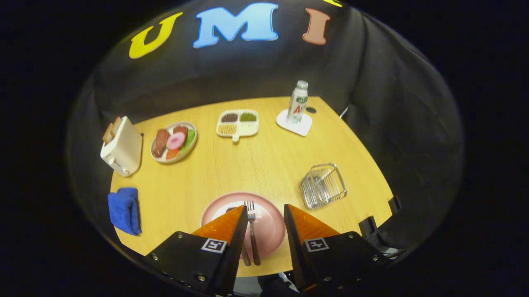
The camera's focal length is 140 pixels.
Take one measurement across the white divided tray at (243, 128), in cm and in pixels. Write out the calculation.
Physical size ~ 16.5 cm
Edge pixels: (216, 125), (258, 125)
Size in the image = 258 - 216 = 42 px
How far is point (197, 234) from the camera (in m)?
0.08
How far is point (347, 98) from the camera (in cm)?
73.6
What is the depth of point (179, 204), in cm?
28.6
